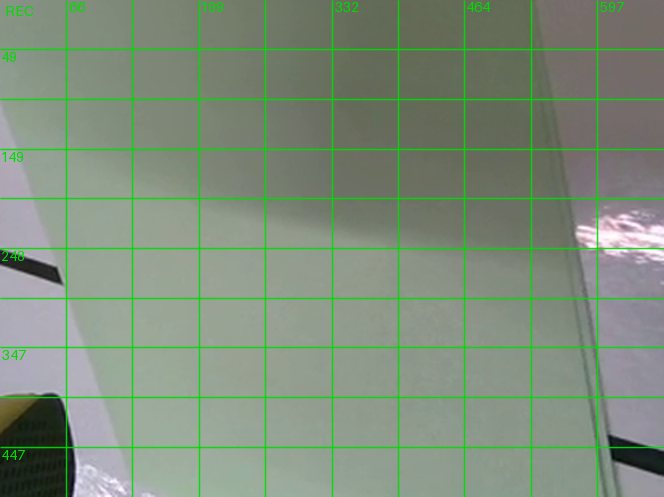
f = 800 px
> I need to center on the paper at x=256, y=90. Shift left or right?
With the gripper as reference, the paper at x=256, y=90 sits to the left.
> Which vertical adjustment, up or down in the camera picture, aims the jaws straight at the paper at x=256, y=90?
In the wrist camera image, pointing straight at the paper at x=256, y=90 requires the gripper to move up.
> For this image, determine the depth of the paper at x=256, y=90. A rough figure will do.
By my estimate, the paper at x=256, y=90 is 4 inches from the camera.
